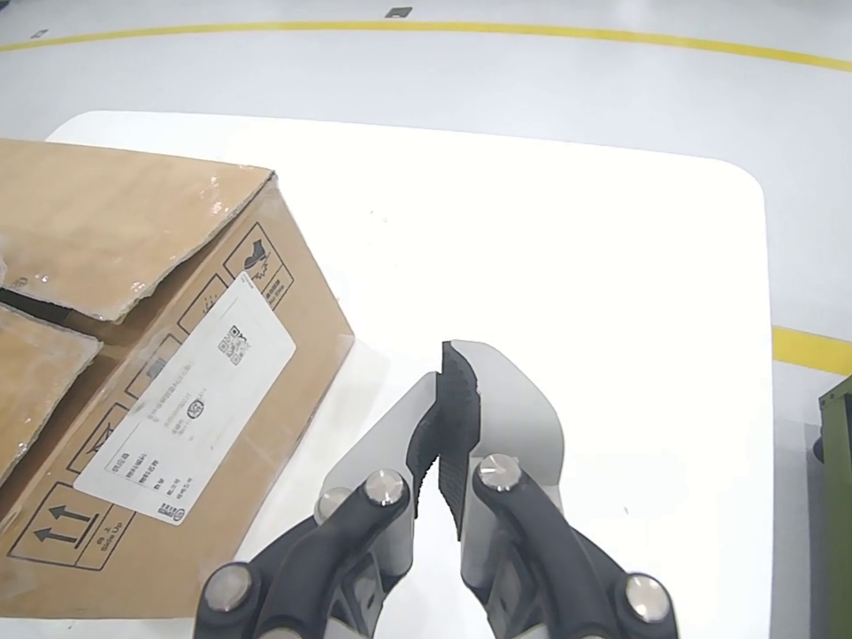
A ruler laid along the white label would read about five inches.
